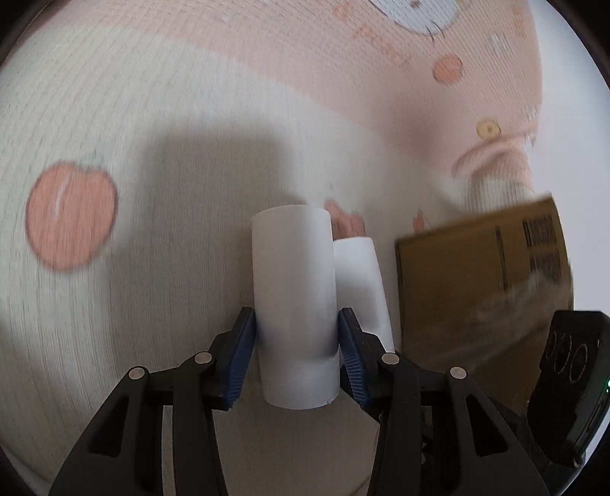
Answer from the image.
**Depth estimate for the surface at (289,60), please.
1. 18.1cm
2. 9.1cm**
1

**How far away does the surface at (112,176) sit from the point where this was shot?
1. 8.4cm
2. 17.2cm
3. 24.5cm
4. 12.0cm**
1

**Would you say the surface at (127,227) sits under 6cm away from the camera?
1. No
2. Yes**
1

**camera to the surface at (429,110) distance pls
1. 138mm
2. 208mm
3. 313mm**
3

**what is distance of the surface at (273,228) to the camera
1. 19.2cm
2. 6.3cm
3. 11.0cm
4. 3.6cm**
3

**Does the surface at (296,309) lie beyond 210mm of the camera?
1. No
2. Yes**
1

